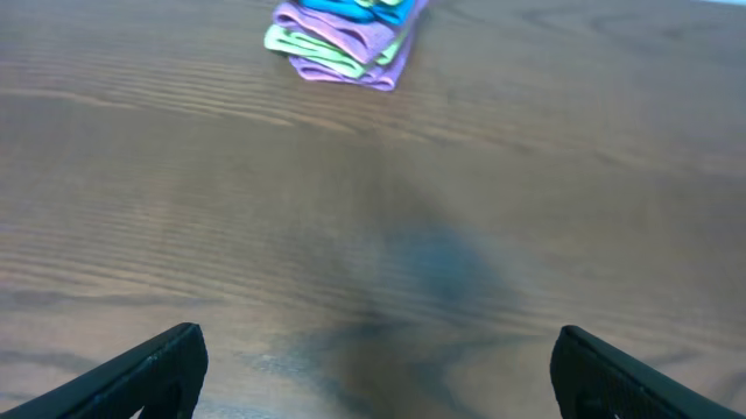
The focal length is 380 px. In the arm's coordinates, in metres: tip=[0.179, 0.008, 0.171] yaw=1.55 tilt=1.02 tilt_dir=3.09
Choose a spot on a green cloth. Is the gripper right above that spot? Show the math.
Green cloth: at (294, 42)
Where the gripper would land: (355, 408)
Offset right in the image ~ -0.077 m
Offset up in the image ~ 0.329 m
Image right, in the arm's axes = (cos(yaw), sin(yaw)) = (cos(1.55), sin(1.55)) = (0.021, 1.000)
Image up, in the arm's axes = (-sin(yaw), cos(yaw)) = (-1.000, 0.021)
Move = offset right * image right + offset up * image up = -0.077 * (0.021, 1.000) + 0.329 * (-1.000, 0.021) = (-0.331, -0.070) m
Goal = tip + move = (0.179, 0.008) + (-0.331, -0.070) = (-0.152, -0.062) m
Length of the move = sqrt((-0.331)**2 + (-0.070)**2) = 0.338 m
Lined up (within 0.02 m)? 0.338 >= 0.02, so no
